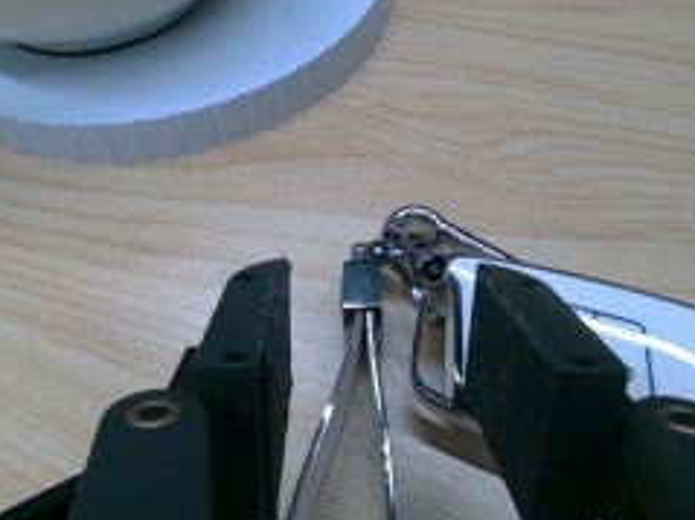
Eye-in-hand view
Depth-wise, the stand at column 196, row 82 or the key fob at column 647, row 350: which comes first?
The key fob
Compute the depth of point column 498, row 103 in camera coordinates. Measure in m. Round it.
0.20 metres
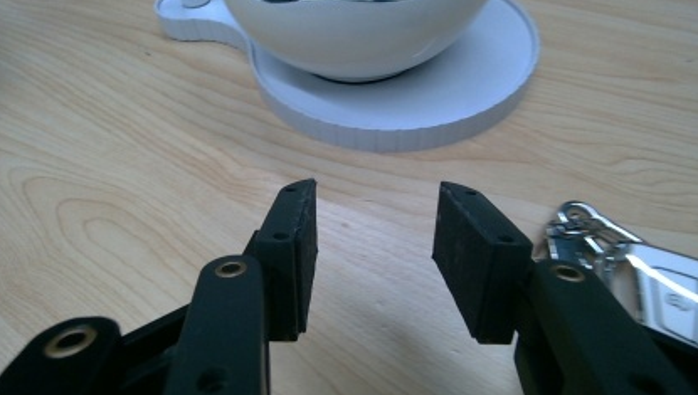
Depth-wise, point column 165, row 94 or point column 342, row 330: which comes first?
Point column 342, row 330
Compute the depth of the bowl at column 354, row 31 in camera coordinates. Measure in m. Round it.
0.14 metres
